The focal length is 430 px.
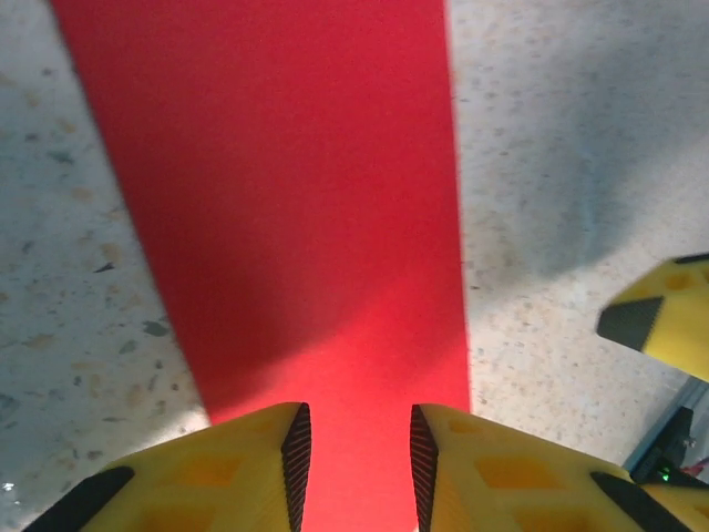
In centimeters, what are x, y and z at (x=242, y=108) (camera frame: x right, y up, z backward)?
(-2.4, 3.3, -9.0)

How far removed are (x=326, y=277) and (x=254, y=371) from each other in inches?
1.17

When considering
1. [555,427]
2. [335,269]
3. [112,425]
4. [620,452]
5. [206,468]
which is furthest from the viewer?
[620,452]

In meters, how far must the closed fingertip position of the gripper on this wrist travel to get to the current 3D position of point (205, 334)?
0.039

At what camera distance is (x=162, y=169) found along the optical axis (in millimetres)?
83

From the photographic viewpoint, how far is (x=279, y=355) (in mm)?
110

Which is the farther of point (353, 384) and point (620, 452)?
point (620, 452)

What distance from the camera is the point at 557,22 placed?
0.153 metres

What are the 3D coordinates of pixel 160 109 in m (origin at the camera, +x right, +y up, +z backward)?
(-0.036, 0.029, -0.080)

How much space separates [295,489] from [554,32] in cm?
16.7

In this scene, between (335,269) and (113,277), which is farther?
(335,269)

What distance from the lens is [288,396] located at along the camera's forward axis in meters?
0.115

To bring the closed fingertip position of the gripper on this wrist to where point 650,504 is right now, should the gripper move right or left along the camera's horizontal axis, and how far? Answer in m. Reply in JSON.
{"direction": "right", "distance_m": 0.037}

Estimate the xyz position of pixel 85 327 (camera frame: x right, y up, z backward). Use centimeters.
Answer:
(-5.1, -1.2, -8.1)

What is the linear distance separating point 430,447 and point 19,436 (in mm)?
74

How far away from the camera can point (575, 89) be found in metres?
0.170

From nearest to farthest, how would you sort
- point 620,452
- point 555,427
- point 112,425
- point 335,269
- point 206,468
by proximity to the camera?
point 206,468 < point 112,425 < point 335,269 < point 555,427 < point 620,452

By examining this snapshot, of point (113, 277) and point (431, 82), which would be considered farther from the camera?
point (431, 82)

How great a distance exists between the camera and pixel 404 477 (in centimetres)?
15.6

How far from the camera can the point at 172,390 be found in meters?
0.094

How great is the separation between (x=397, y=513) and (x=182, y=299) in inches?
4.72

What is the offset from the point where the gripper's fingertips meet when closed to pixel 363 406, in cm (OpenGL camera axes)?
(0.2, -1.0, -4.1)

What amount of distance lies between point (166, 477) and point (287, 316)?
52 millimetres

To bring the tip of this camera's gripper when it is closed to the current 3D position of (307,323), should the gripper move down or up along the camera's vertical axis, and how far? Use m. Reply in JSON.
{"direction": "up", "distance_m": 0.019}

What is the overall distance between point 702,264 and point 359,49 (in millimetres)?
157

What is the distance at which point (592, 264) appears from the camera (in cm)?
21.7

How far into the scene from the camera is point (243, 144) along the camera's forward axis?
0.301ft
